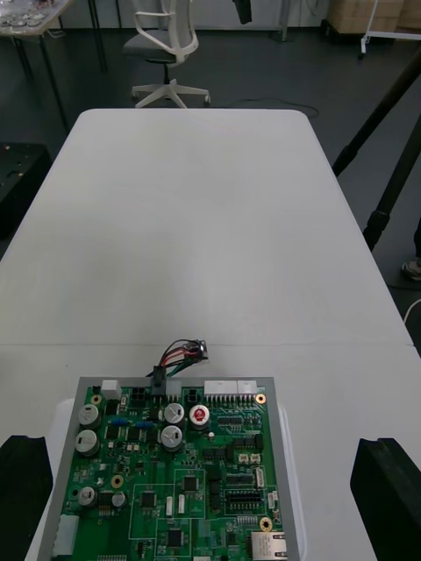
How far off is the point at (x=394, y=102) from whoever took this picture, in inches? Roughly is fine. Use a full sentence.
From the lens, the point at (x=394, y=102) is about 40 in away.
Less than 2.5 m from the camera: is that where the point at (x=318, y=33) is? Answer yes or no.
no
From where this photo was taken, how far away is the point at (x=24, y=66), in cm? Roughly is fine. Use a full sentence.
The point at (x=24, y=66) has a depth from the camera of 336 cm.
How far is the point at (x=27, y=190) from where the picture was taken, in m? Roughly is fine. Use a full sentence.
The point at (x=27, y=190) is at a depth of 1.88 m.
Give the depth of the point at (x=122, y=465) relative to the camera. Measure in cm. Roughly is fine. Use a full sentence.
The point at (x=122, y=465) has a depth from the camera of 29 cm.
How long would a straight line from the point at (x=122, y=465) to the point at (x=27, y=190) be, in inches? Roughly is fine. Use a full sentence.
The direct distance between the point at (x=122, y=465) and the point at (x=27, y=190) works out to 76 in.
